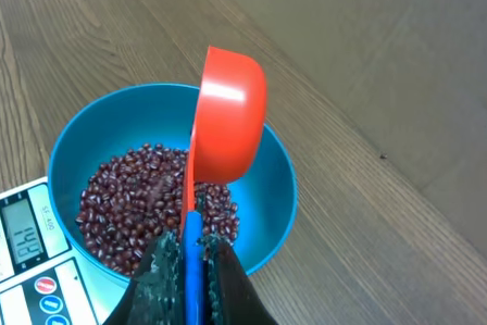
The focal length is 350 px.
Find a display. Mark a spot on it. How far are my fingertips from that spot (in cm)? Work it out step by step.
Where the fingertips would meet: at (201, 257), depth ≈ 9.5 cm
Display: at (23, 234), depth ≈ 27.5 cm
Ahead = object depth - fingertip depth = 27.5 - 9.5 = 18.0 cm
Right of the fingertips ≈ -14.0 cm
Down from the fingertips ≈ 4.9 cm
Distance = √(ahead² + right² + down²) = √(18.0² + (-14.0)² + 4.9²) = 23.3 cm
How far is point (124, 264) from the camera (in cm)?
23.9
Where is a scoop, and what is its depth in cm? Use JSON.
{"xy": [230, 105], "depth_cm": 13.9}
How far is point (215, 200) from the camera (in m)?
0.292
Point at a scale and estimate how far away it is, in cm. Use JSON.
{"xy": [47, 288], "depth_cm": 25.1}
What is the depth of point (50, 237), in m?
0.274
